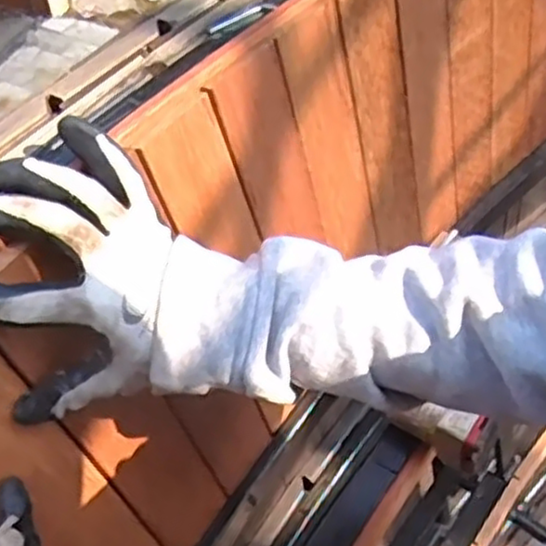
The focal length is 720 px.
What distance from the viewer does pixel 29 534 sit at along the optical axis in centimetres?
42.1

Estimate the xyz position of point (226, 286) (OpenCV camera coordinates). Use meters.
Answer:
(-0.027, 0.007, 0.417)

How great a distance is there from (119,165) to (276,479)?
520mm

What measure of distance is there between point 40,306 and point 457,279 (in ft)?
0.722

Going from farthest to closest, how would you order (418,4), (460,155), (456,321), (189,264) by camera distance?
(460,155)
(418,4)
(189,264)
(456,321)

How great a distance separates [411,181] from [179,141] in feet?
1.022

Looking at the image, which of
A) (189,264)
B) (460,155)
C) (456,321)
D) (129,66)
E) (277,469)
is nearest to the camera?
(456,321)

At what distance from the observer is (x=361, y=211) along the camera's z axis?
66.3 centimetres

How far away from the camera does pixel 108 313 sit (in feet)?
1.274

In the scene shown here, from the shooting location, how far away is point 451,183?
2.518ft

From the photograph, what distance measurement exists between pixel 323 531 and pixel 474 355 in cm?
28.8

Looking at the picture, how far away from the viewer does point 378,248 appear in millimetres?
700

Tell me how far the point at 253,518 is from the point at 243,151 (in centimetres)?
46.5

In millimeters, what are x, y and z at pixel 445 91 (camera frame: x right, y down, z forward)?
(169, -178, 696)

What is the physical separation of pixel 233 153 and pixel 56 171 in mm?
144

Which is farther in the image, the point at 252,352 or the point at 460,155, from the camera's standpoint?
the point at 460,155

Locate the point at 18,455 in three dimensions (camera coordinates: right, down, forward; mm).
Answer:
(-151, 108, 436)

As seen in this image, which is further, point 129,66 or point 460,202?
point 460,202

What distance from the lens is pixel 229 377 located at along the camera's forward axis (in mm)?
412

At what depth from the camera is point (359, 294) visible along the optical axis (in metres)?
0.407

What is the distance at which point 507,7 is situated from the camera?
0.700 metres

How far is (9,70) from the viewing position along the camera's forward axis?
7.933 feet
